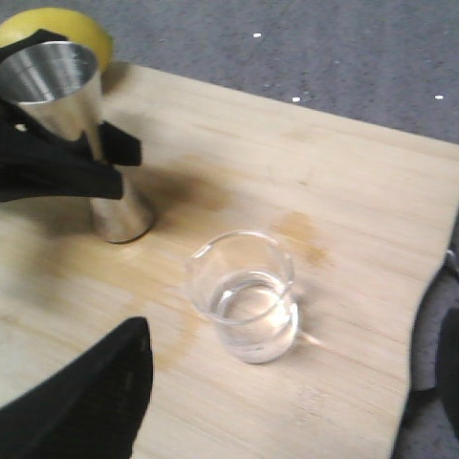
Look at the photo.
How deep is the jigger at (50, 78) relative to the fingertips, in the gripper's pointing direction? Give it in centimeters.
Approx. 15.0 centimeters.
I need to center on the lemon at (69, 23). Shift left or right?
Left.
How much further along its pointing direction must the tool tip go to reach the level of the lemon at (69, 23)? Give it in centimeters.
Approx. 28.9 centimeters.
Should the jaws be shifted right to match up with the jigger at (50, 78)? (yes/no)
No.
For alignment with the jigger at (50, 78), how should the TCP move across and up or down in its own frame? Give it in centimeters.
Left by 12.3 centimeters; up by 5.4 centimeters.
